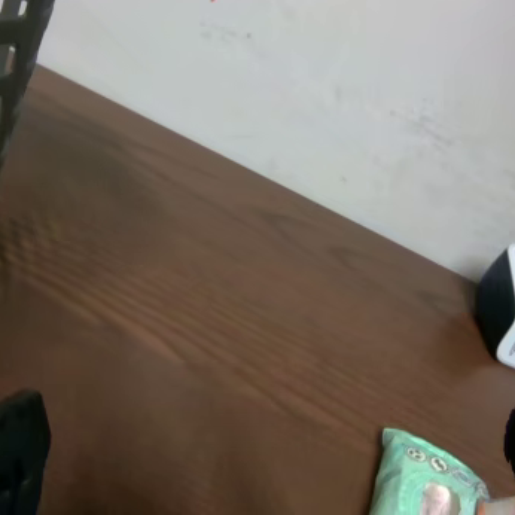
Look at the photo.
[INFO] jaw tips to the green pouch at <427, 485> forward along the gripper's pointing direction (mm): 122
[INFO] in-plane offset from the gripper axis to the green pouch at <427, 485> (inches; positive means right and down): [3.6, 7.1]
